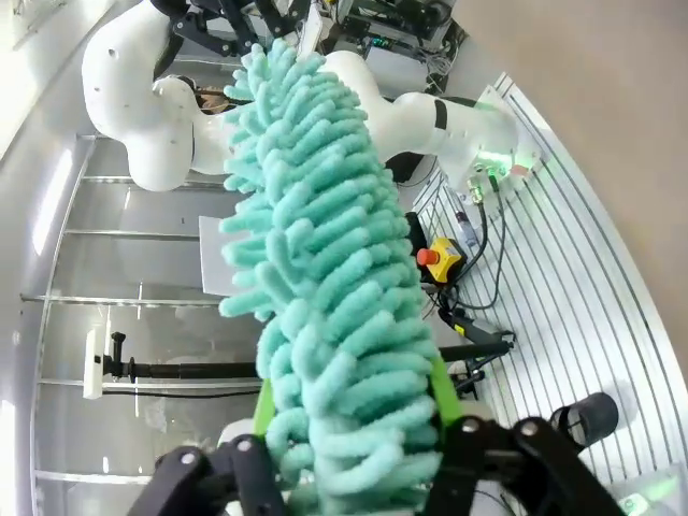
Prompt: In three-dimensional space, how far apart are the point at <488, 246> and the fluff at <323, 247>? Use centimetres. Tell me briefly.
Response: Around 72.1 cm.

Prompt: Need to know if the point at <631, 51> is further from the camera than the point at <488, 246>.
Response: No.

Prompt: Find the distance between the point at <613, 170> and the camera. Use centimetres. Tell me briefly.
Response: 37.8 cm, roughly.

